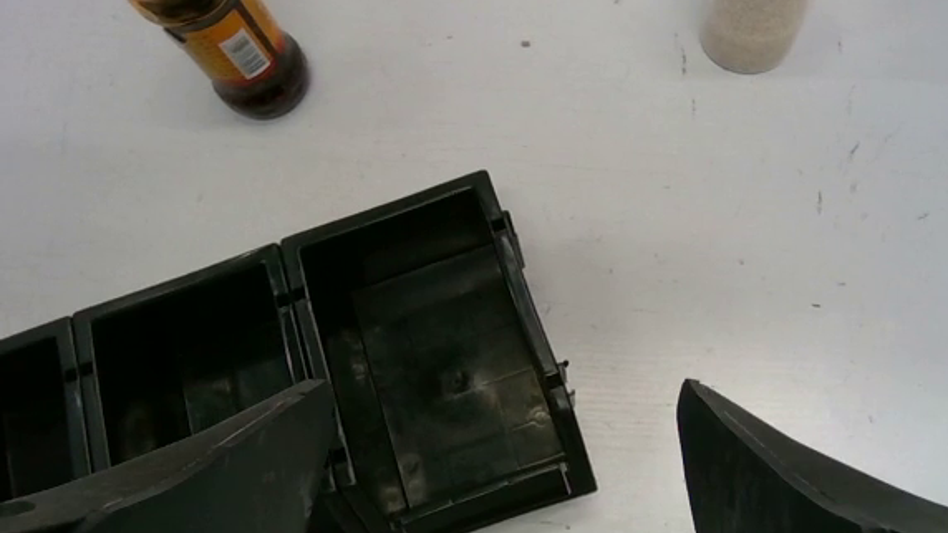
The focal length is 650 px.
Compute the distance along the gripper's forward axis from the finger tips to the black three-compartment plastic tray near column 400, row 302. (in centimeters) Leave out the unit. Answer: 19
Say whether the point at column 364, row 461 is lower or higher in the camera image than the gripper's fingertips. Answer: lower
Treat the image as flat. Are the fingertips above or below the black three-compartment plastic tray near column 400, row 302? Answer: below
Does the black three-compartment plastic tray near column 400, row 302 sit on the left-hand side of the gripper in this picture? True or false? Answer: true
